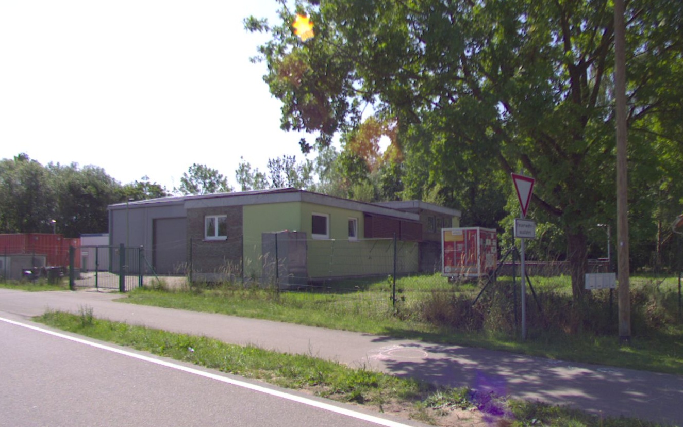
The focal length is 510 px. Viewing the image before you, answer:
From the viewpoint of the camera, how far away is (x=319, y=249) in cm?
2230

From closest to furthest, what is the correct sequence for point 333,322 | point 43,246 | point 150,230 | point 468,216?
point 333,322 → point 150,230 → point 43,246 → point 468,216

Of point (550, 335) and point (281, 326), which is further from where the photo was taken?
point (281, 326)

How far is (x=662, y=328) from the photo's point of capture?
1109 cm

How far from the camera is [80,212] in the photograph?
248 feet

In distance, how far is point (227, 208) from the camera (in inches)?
918

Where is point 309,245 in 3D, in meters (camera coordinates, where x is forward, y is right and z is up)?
(21.67, -1.30, -1.33)

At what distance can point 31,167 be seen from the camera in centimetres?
8050

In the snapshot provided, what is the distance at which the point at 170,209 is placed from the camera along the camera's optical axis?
32.8 metres

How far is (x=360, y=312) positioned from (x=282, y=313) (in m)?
2.00

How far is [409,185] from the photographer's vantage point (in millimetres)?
56152

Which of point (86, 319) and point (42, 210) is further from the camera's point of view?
point (42, 210)

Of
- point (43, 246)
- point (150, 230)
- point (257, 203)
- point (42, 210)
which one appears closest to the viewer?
point (257, 203)

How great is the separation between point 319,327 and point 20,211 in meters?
82.3

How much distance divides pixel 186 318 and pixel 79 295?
442 inches

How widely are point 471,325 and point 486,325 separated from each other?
329mm

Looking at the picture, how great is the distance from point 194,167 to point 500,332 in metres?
77.1

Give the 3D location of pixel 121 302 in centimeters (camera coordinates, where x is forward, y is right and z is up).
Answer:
(1697, -711, -283)

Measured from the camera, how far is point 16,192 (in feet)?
254

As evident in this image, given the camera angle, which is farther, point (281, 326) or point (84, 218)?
point (84, 218)

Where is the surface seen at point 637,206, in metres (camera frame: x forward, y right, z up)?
(9.47, 5.61, 0.13)

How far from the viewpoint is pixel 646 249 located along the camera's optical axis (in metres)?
51.1

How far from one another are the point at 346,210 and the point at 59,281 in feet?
45.2
